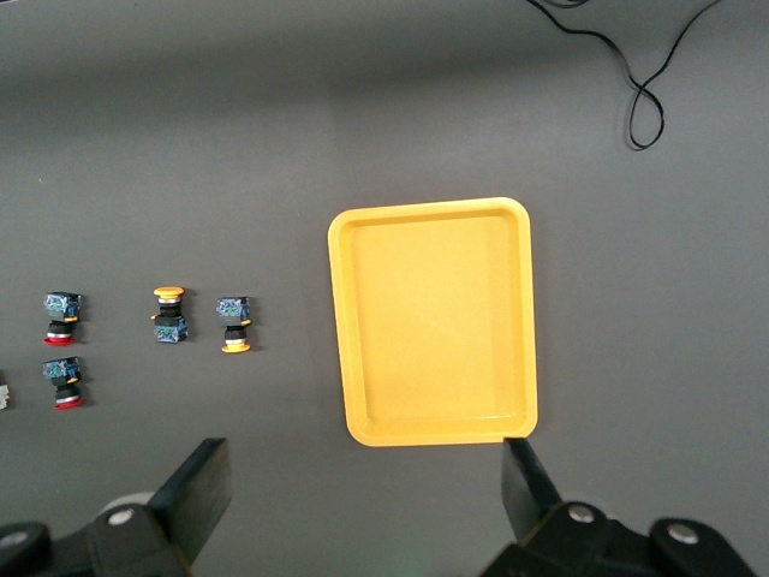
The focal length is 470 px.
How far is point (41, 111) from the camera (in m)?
0.676
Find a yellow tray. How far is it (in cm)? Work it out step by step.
Location: (434, 297)
Edges: (426, 203), (445, 443)
Apparent size = sqrt((445 - 426)**2 + (443 - 203)**2) = 241 px
True size ~ 33.4 cm
Distance = focal length * true size / apparent size = 470 * 33.4 / 241 = 65.1 cm
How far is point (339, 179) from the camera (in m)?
0.643
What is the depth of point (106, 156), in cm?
67.6
